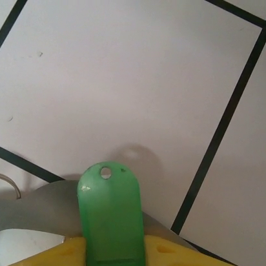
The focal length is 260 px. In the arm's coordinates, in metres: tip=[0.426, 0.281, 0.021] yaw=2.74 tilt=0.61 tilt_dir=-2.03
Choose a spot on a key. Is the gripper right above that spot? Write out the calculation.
Key: pixel (110, 223)
Going straight down, the gripper lands at: (115, 251)
Offset right in the picture ≈ -0.002 m
Offset up in the picture ≈ 0.011 m
Picture right, in the arm's axes = (cos(yaw), sin(yaw)) = (cos(2.74), sin(2.74)) = (-0.920, 0.391)
Picture up, in the arm's axes = (-sin(yaw), cos(yaw)) = (-0.391, -0.920)
Move = offset right × picture right + offset up × picture up = -0.002 × (-0.920, 0.391) + 0.011 × (-0.391, -0.920) = (-0.002, -0.011) m
Goal = tip + move = (0.426, 0.281) + (-0.002, -0.011) = (0.424, 0.270) m
Distance to move = √((-0.002)² + (-0.011)²) = 0.011 m
Lined up (within 0.02 m)? 0.011 < 0.02, so yes
